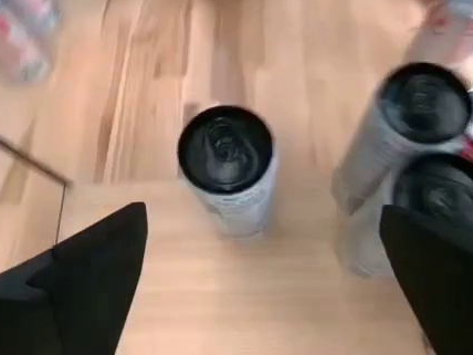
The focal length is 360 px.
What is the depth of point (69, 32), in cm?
50.8
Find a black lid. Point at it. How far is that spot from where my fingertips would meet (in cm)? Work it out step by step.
Where the fingertips would meet: pixel (274, 217), depth ≈ 10.9 cm
Black lid: pixel (424, 100), depth ≈ 20.6 cm
Ahead = object depth - fingertip depth = 20.6 - 10.9 = 9.7 cm
Right of the fingertips ≈ 9.7 cm
Down from the fingertips ≈ -5.1 cm
Total distance = √(ahead² + right² + down²) = √(9.7² + 9.7² + (-5.1)²) = 14.6 cm
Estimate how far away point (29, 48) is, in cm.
44.3
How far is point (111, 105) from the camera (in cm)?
45.6
